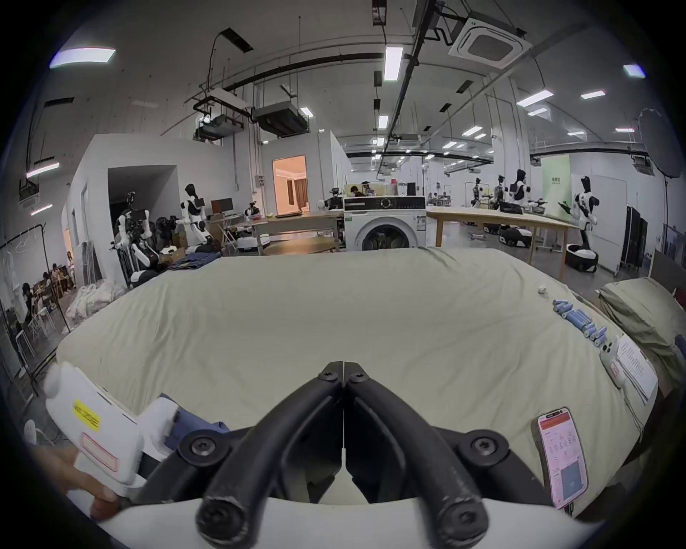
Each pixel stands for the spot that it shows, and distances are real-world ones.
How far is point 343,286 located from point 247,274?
0.434 metres

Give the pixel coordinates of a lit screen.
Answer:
[563, 454]

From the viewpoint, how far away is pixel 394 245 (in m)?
1.452

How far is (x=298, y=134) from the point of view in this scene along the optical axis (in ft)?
17.435

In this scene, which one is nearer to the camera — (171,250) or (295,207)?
(171,250)

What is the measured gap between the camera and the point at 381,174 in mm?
7237

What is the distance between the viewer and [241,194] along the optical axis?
541.1cm

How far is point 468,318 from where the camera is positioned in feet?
1.320

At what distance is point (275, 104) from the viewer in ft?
12.351

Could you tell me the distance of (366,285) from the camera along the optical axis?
0.624 metres

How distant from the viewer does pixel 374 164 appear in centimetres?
717.9

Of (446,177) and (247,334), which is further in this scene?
(446,177)

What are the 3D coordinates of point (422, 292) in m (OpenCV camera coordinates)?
(0.227, 0.051, 0.546)

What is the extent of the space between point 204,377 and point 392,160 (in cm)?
840.5

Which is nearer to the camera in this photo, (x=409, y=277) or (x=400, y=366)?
(x=400, y=366)

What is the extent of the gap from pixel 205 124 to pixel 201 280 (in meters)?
5.757

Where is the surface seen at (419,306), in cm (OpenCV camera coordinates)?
(18.9, 8.0, 47.7)

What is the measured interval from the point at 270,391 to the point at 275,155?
22.890ft
